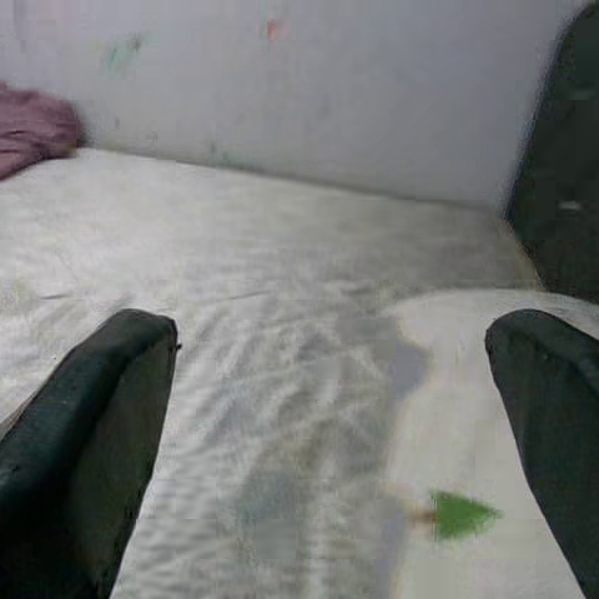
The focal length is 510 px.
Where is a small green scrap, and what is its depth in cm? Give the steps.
Location: (461, 512)
Edges: (432, 515), (499, 512)
Span in the image = √((499 − 432)² + (515 − 512)²) = 67 px
Real span ≈ 4.6 cm
Distance = focal length × real span / span in the image = 510 × 4.6 / 67 = 35.0 cm
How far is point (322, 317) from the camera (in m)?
0.82
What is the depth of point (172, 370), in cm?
10.3
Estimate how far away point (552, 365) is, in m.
0.08
